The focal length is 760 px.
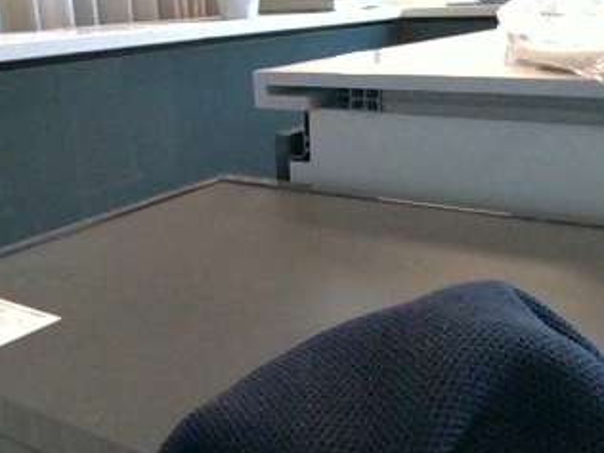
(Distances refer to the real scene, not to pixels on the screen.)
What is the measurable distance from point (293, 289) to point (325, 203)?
22.5 centimetres

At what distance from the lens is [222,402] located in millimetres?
83

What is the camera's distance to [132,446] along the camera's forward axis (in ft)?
1.132

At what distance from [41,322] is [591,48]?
1.670 ft

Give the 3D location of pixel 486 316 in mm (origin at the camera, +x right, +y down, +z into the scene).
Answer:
(21, 10, 87)

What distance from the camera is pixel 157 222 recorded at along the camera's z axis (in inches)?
27.99

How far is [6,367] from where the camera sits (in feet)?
1.379

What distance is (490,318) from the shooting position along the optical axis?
8.7cm

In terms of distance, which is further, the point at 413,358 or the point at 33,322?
the point at 33,322

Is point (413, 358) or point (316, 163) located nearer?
point (413, 358)

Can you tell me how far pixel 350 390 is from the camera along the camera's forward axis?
0.080 metres

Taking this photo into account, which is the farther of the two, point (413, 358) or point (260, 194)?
point (260, 194)

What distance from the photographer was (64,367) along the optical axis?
422 millimetres

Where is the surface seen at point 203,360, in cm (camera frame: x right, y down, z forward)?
(-5.6, 7.6, 43.0)

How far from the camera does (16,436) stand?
0.348 m

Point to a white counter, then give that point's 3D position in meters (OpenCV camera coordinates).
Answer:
(580, 90), at (0.238, -0.116, 0.658)

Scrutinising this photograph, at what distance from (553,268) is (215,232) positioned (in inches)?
11.26
